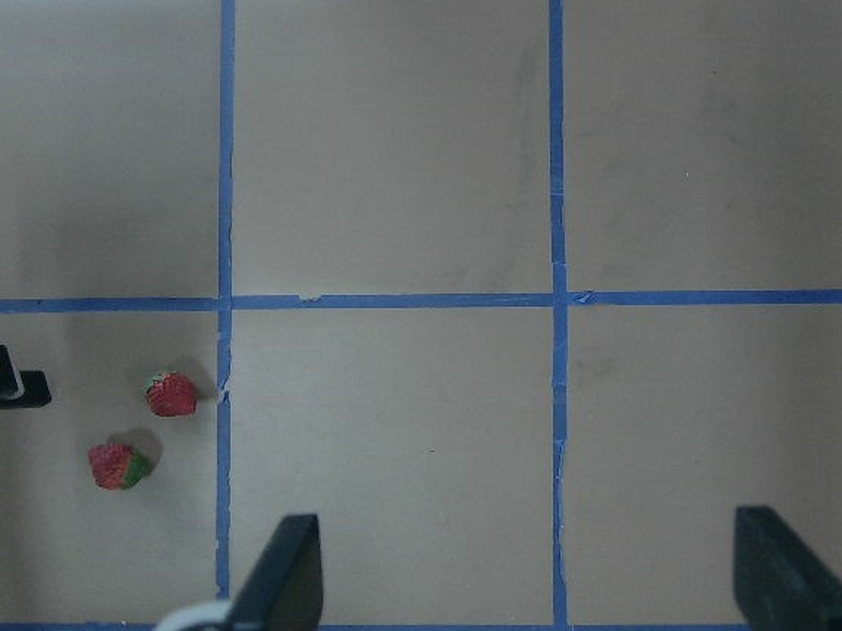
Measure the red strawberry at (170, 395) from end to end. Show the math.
True span ≈ 2.9 cm
Edges: (170, 373), (170, 416)
Apparent span = 416 − 373 = 43 px
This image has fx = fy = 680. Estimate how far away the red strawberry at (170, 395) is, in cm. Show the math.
Distance = focal length × true span / apparent span = 680 × 2.9 / 43 = 45.9 cm
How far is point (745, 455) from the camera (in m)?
0.489
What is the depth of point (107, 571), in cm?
49.2
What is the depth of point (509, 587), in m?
0.489
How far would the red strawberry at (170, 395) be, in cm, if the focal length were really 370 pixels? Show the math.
Distance = focal length × true span / apparent span = 370 × 2.9 / 43 = 25.0 cm
